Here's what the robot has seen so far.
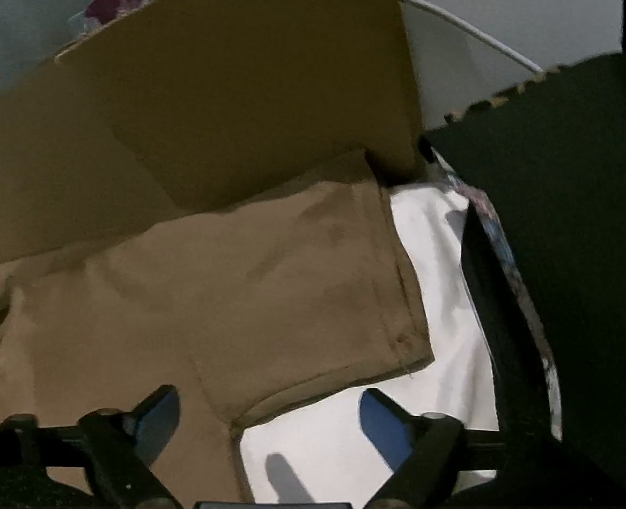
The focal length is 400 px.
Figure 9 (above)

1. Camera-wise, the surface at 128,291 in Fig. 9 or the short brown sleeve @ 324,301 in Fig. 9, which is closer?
The short brown sleeve @ 324,301 in Fig. 9
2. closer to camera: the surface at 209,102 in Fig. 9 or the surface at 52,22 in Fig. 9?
The surface at 209,102 in Fig. 9
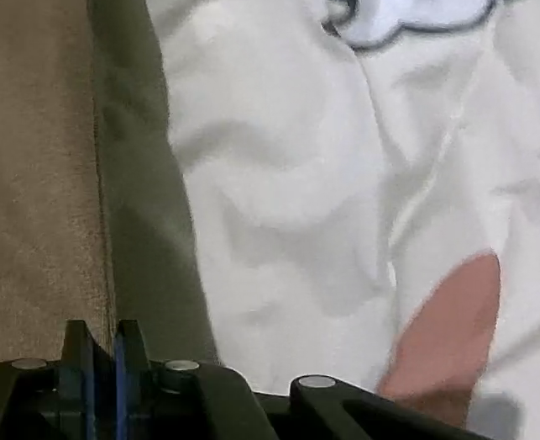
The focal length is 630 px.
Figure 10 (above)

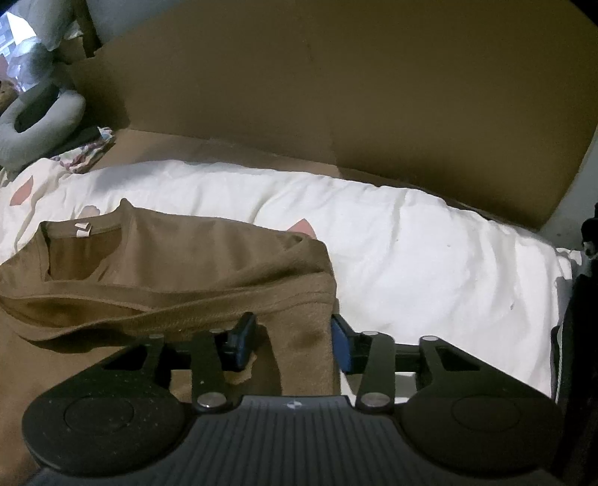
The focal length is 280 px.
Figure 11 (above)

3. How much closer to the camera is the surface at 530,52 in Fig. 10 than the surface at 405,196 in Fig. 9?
52 mm
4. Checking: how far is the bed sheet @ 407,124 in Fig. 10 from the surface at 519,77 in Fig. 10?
56 mm
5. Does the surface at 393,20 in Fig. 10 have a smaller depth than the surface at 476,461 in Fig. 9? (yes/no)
No
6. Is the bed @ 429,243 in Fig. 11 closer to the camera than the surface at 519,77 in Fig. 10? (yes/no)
Yes
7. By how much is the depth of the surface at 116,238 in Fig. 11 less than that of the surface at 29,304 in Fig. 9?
89 mm
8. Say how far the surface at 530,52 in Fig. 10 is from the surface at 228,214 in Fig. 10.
150 mm
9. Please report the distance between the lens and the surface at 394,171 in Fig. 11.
251 mm
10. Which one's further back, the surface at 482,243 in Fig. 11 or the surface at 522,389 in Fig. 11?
The surface at 482,243 in Fig. 11
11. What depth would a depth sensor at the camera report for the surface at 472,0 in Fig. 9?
221 mm
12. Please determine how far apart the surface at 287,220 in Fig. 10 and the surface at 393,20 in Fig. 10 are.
95 mm
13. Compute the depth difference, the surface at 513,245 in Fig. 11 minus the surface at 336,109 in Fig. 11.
-52 mm
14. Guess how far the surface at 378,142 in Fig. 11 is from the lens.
233 mm
